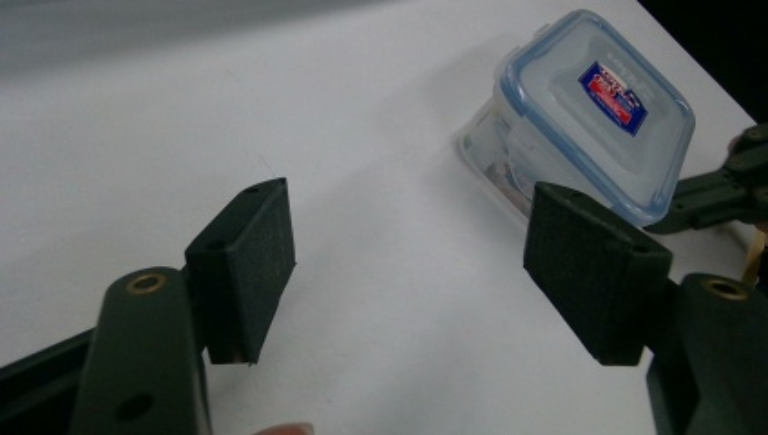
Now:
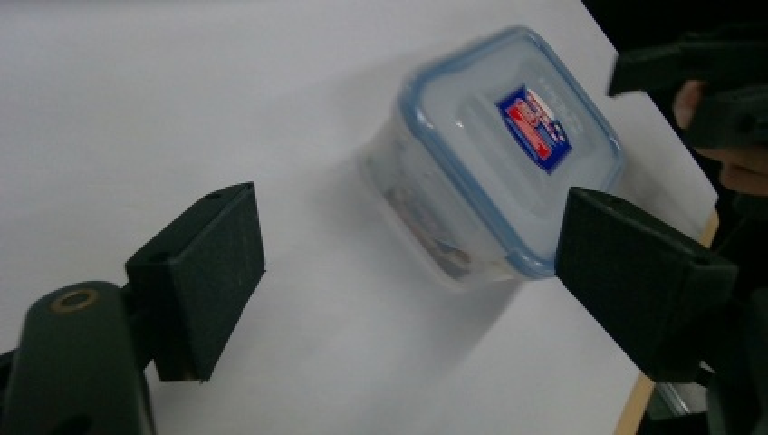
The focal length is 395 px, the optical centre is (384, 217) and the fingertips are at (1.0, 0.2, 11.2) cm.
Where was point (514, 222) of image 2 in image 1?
[614, 178]
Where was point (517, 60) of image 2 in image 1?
[586, 40]
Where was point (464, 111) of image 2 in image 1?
[554, 89]
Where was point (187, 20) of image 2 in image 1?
[297, 42]
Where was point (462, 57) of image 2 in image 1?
[542, 42]
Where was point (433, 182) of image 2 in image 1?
[539, 151]
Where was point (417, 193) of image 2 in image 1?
[520, 164]
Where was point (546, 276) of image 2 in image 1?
[646, 221]
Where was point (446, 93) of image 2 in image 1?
[538, 75]
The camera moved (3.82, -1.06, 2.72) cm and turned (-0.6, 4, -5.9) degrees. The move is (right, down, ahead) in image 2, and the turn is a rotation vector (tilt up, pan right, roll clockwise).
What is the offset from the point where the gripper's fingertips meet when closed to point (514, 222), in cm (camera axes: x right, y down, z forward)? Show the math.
Same point in image 1: (614, 178)
Lens distortion: small
Without the rotation = (614, 178) rotated by (0.6, -4, 5.9) degrees = (582, 197)
Parallax in x = 582 - 514 = 68 px
Pixels from centre = 582 - 384 = 198 px
Depth = (focal length · move right - pixels from centre · move ahead) / parallax = (395 · 3.82 - 198 · 2.72) / 68 = (1508.9 - 538.56) / 68 = 970.34 / 68 = 14.3 cm
Right of the camera = (x - centre x) · depth / focal length = (514 - 384) · 14.3 / 395 = 4.7 cm
Down from the camera = (y - centre y) · depth / focal length = (222 - 217) · 14.3 / 395 = 0.2 cm
From the fingertips = (right, down, depth) - fingertips = (4.7, 0.2, 14.3) - (1.0, 0.2, 11.2) = (3.7, 0.0, 3.1) cm
Is that point where the fingertips would close? no
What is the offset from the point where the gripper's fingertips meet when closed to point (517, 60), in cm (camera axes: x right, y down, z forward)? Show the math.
Same point in image 1: (586, 40)
Lens distortion: small
Without the rotation = (586, 40) rotated by (0.6, -4, 5.9) degrees = (570, 61)
Parallax in x = 570 - 517 = 53 px
Pixels from centre = 570 - 384 = 186 px
Depth = (focal length · move right - pixels from centre · move ahead) / parallax = (395 · 3.82 - 186 · 2.72) / 53 = (1508.9 - 505.92) / 53 = 1002.98 / 53 = 18.9 cm
Right of the camera = (x - centre x) · depth / focal length = (517 - 384) · 18.9 / 395 = 6.4 cm
Down from the camera = (y - centre y) · depth / focal length = (60 - 217) · 18.9 / 395 = -7.5 cm
From the fingertips = (right, down, depth) - fingertips = (6.4, -7.5, 18.9) - (1.0, 0.2, 11.2) = (5.4, -7.7, 7.7) cm
Is that point where the fingertips would close? no
